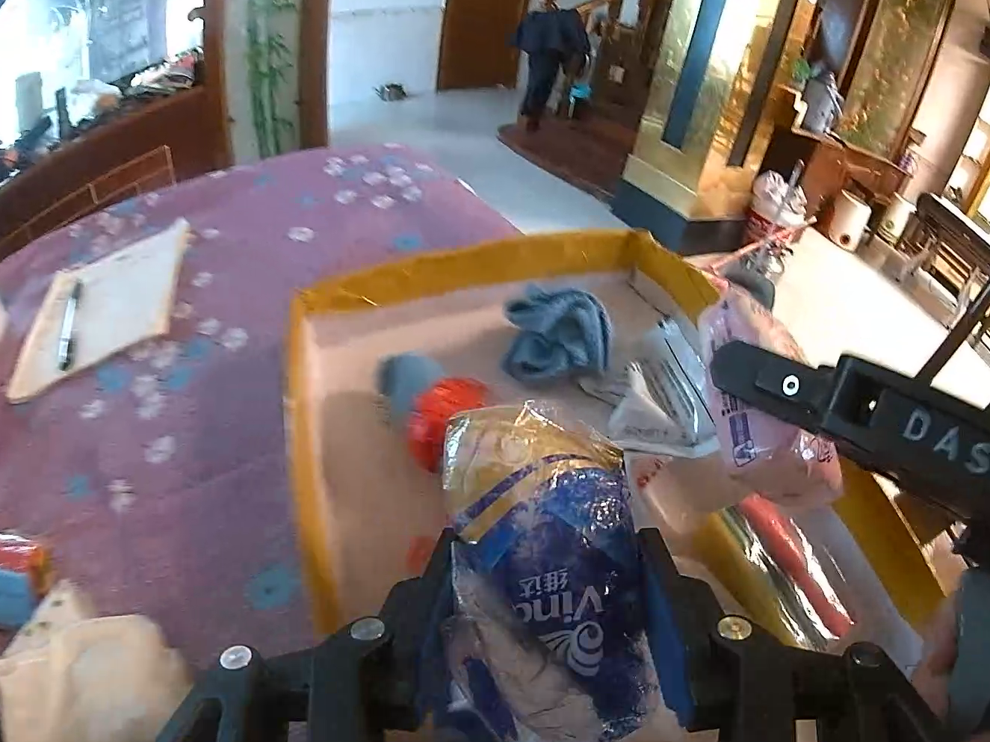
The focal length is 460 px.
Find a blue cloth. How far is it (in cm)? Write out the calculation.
Position in the image: (560, 343)
Edge pixels: (513, 337), (612, 335)
Apparent size = sqrt((612 - 513)^2 + (337 - 335)^2) = 99 px
True size ≈ 5.2 cm
Depth = focal length * true size / apparent size = 460 * 5.2 / 99 = 24.2 cm
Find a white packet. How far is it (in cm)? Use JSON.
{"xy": [657, 395], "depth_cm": 22.7}
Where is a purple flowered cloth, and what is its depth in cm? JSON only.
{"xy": [179, 440], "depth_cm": 19.3}
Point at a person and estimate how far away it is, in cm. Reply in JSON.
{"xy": [545, 59], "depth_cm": 219.9}
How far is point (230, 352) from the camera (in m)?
0.239
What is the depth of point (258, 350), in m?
0.244
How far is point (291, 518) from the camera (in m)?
0.183
